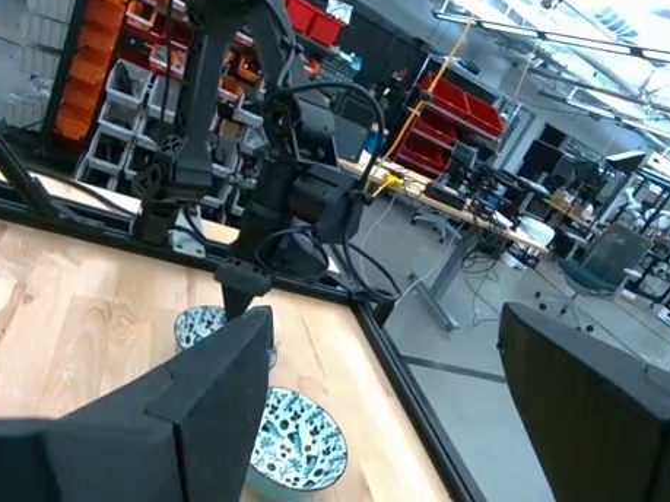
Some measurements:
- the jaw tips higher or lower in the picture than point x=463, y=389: higher
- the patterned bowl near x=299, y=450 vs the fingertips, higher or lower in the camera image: lower
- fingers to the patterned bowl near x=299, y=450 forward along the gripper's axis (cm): 28.5
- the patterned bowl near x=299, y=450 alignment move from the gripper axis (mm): left by 49; down by 319
